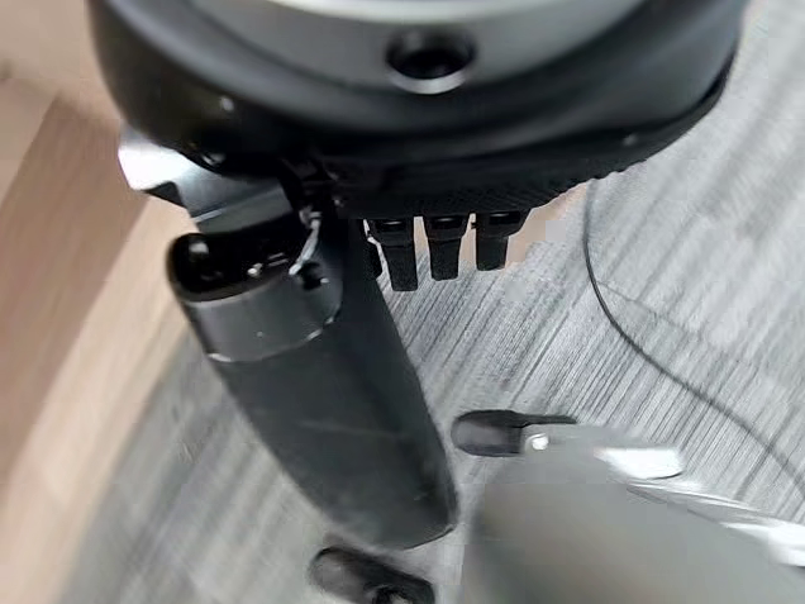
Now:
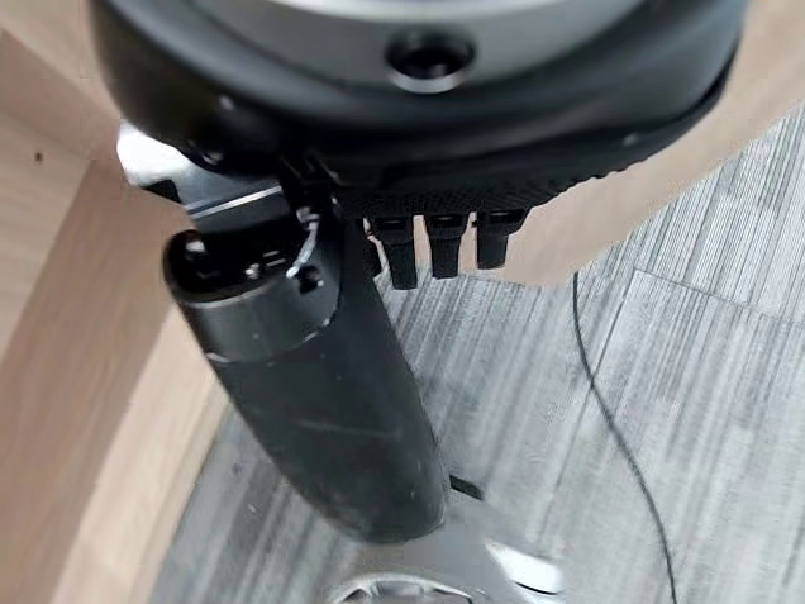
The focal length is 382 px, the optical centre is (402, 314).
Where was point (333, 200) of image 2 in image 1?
on the gripper
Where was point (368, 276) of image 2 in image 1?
on the gripper
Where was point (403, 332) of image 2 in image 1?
hidden
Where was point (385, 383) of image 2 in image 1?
on the gripper
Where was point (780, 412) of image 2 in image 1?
[697, 457]
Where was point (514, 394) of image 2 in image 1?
[444, 392]
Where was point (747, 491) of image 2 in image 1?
hidden
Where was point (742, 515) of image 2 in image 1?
hidden
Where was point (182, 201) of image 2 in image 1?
on the gripper
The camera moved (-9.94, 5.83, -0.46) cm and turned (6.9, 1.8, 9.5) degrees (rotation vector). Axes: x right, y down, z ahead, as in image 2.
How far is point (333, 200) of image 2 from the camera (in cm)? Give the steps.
In image 1: it moves with the camera, so can't triangulate
Estimated depth ≈ 6.6 cm
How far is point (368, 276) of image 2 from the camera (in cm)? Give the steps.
In image 1: it moves with the camera, so can't triangulate
Estimated depth ≈ 7.8 cm
